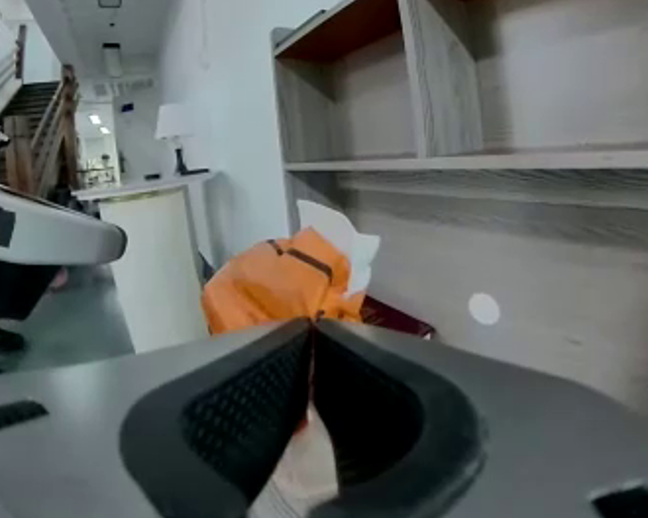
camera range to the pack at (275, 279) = 13 cm.
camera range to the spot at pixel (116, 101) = 305 cm.
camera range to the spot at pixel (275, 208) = 90 cm.
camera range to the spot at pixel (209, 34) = 110 cm.
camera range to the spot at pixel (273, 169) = 85 cm.
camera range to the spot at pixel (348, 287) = 13 cm.
